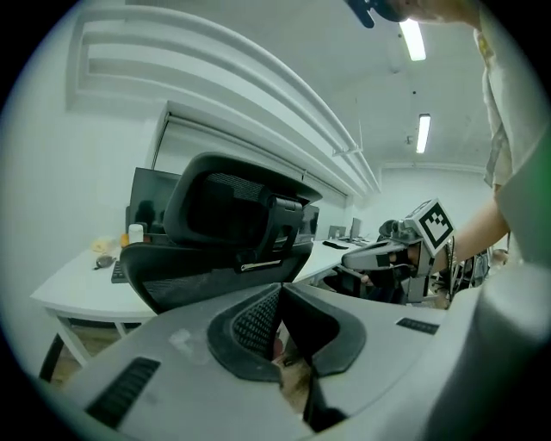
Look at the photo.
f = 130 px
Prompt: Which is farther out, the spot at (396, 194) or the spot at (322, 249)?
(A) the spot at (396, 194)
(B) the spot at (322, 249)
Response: (A)

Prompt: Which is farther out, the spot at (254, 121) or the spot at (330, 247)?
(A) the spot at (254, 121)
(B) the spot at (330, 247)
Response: (B)

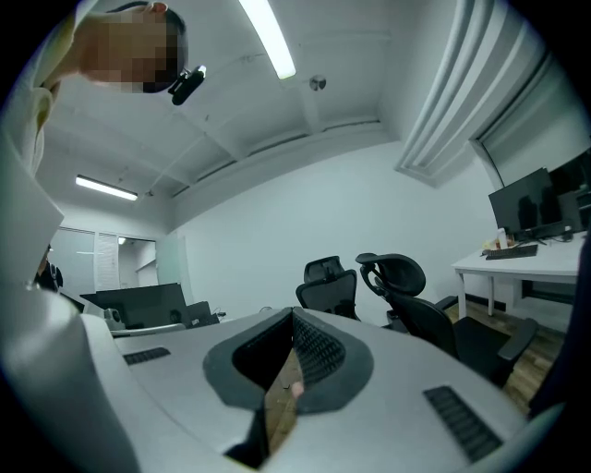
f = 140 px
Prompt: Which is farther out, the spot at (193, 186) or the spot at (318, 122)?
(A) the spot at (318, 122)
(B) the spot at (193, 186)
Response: (B)

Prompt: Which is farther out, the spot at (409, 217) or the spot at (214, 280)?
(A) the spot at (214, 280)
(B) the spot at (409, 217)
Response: (A)

